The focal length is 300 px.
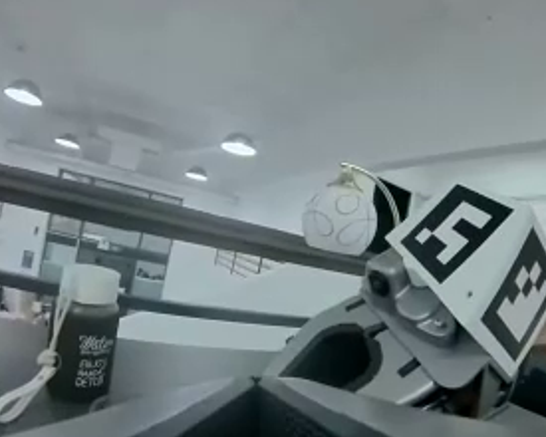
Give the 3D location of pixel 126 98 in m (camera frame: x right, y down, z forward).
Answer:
(-2.428, -2.034, 4.517)

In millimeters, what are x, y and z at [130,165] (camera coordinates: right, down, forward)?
(-2865, -1083, 5631)

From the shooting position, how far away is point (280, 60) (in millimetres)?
3565

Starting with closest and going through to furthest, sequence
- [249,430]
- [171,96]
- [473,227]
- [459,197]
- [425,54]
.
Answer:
1. [249,430]
2. [473,227]
3. [459,197]
4. [425,54]
5. [171,96]

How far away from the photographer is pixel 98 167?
19.042 feet

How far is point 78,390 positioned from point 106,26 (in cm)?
434.0

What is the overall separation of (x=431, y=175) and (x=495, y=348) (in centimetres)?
471.0

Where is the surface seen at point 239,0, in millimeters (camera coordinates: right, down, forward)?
(-337, -2323, 2804)

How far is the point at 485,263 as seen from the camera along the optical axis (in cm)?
12.3

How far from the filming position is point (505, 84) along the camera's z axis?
7.887 feet

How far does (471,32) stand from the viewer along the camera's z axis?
2.455 m

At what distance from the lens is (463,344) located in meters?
0.128

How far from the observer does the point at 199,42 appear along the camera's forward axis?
11.175ft

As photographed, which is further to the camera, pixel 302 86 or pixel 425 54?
pixel 302 86

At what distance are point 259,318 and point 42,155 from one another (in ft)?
22.868

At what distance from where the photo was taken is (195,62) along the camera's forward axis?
3731 millimetres

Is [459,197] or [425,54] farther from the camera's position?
[425,54]

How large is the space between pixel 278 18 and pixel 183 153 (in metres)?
3.433

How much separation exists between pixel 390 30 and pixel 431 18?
455 millimetres

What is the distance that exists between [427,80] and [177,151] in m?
4.511

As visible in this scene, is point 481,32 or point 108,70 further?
point 108,70

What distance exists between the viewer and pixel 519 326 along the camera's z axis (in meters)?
0.119

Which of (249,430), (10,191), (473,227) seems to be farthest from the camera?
(10,191)
